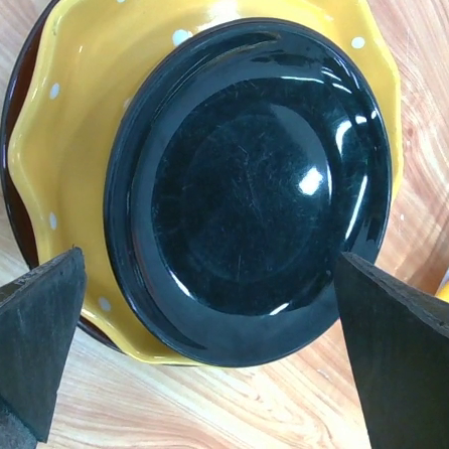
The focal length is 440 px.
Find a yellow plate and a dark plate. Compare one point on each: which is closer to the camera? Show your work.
Yellow plate: pixel (121, 21), depth ~ 16.8 cm
Dark plate: pixel (248, 184), depth ~ 19.4 cm
Comparison: 16.8 < 19.4
Closer: yellow plate
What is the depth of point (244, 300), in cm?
19.8
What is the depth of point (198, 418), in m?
0.252
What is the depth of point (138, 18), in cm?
17.1
